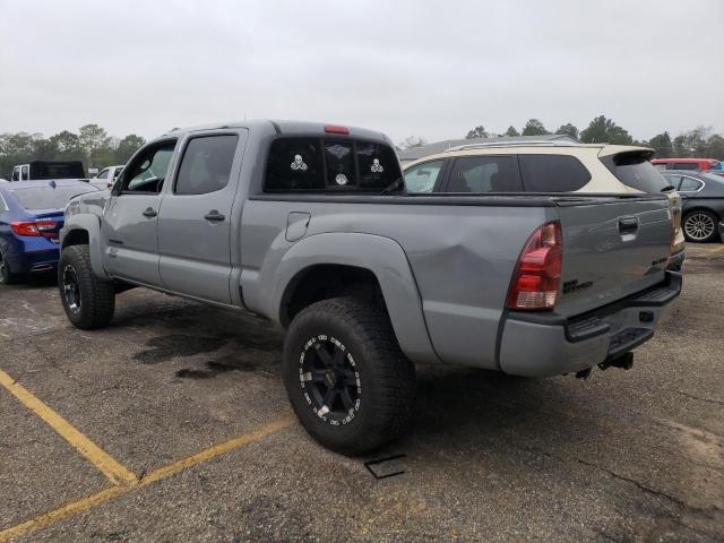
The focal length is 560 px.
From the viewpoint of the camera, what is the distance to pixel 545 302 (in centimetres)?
238

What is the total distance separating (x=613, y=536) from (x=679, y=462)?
87 cm

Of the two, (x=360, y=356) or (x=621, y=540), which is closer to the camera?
(x=621, y=540)

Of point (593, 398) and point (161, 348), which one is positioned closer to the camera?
point (593, 398)

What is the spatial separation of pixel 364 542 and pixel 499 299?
3.83 ft

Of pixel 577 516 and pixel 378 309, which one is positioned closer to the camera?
pixel 577 516

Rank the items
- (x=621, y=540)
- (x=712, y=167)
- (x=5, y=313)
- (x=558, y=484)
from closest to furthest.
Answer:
(x=621, y=540), (x=558, y=484), (x=5, y=313), (x=712, y=167)

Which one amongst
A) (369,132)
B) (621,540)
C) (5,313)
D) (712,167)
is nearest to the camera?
(621,540)

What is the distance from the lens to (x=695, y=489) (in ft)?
8.93

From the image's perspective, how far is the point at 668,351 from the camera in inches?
189

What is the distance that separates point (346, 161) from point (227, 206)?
3.46ft

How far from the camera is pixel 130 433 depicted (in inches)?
130

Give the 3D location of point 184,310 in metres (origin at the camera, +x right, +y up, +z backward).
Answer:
(-2.01, -0.44, -6.39)

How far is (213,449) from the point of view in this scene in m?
3.11

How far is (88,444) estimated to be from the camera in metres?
3.18

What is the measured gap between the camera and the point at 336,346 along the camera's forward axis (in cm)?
298

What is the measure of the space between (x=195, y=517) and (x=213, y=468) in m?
0.40

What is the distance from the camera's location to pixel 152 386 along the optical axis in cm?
402

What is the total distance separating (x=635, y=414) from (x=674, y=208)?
2.86 meters

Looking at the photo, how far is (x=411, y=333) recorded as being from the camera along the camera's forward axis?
8.81 ft

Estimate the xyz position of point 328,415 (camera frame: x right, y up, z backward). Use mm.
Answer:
(-182, -788, -3064)

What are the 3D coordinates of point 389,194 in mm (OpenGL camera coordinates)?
(226, 631, -4570)

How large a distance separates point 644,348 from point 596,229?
278 centimetres
